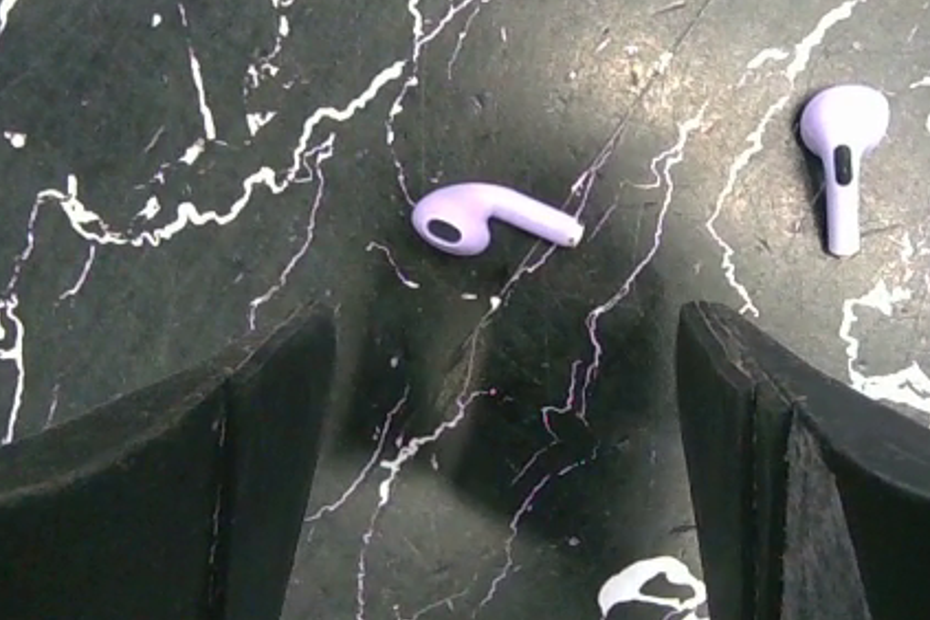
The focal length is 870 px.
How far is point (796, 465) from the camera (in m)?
0.084
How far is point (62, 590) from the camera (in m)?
0.061
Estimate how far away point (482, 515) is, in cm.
18.1
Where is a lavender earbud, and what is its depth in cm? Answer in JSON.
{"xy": [454, 216], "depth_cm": 16.3}
